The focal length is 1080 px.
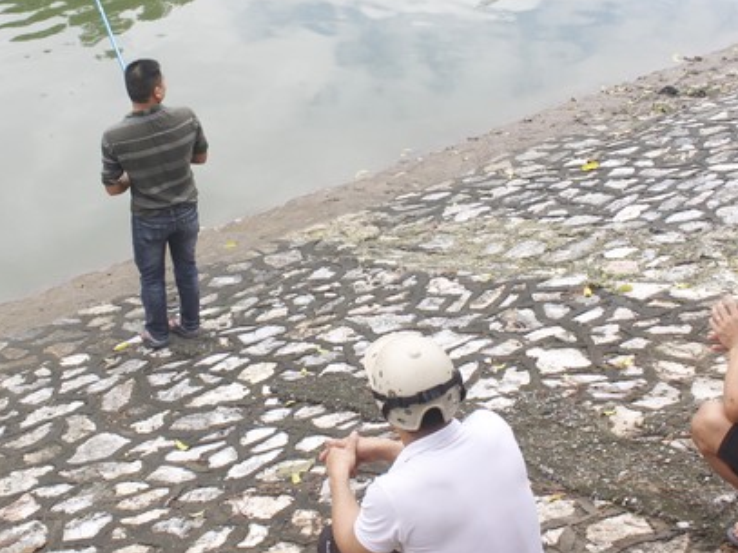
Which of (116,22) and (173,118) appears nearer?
(173,118)

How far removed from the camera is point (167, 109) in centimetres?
570

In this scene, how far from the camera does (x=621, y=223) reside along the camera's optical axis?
7.04 m

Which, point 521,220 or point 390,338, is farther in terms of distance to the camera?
point 521,220

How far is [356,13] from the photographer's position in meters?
12.5

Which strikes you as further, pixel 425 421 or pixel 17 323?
pixel 17 323

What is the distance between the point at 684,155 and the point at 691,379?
370cm

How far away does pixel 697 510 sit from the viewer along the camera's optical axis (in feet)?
13.0

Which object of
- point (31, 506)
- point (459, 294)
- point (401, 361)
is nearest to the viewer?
point (401, 361)

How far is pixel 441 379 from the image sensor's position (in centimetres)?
286

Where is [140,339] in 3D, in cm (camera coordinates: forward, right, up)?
(663, -140, -39)

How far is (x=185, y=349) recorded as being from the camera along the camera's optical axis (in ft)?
21.0

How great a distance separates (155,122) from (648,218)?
10.7ft

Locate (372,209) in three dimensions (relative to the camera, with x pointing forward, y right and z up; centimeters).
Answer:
(868, 3, 54)

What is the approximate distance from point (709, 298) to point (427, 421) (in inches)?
120

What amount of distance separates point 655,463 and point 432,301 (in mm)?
2311

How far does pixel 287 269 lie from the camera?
24.9 feet

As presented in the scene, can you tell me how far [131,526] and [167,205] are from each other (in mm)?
1865

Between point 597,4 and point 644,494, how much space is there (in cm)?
993

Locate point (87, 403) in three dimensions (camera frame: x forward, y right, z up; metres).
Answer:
(5.98, -1.55, -0.70)

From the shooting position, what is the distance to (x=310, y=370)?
576 centimetres

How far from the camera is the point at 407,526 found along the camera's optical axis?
294 cm

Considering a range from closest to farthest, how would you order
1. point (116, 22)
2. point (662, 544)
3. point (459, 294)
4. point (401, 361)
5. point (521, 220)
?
point (401, 361) → point (662, 544) → point (459, 294) → point (521, 220) → point (116, 22)
